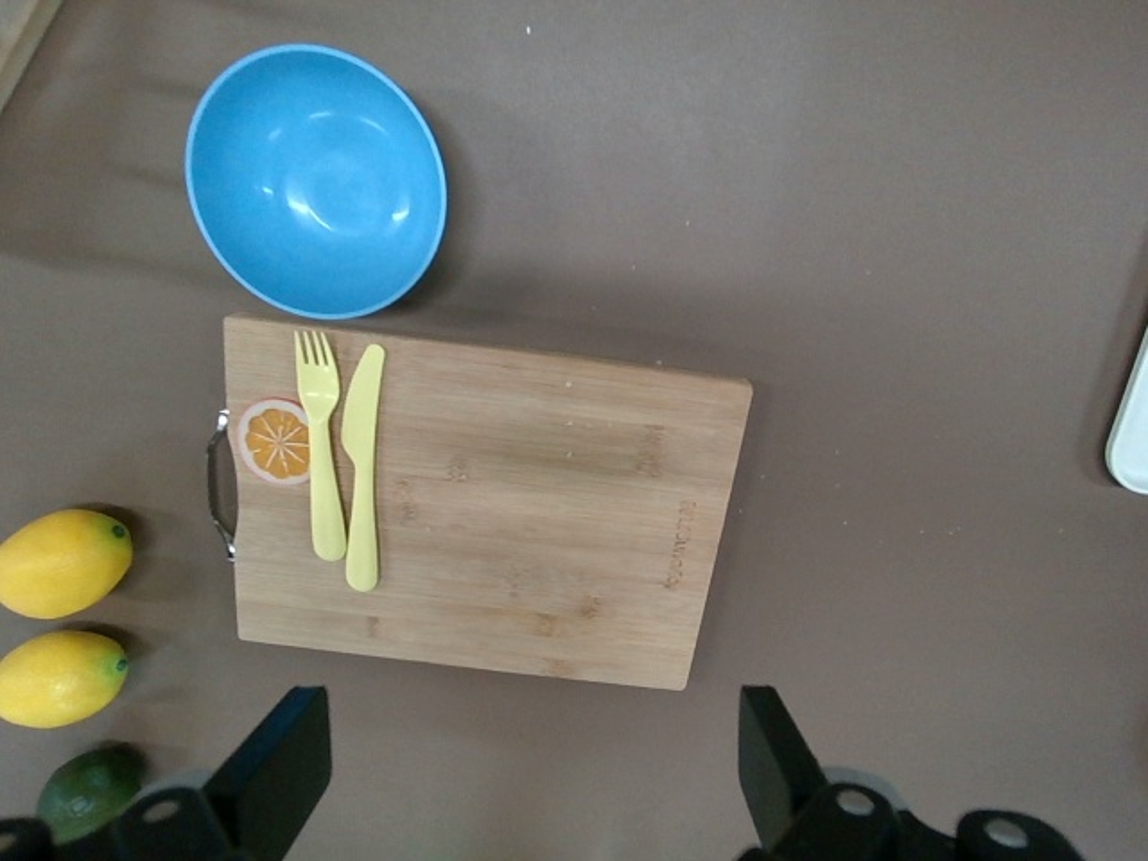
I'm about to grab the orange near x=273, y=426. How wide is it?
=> Approx. 4.5 cm
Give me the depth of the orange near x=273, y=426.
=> Approx. 44.0 cm
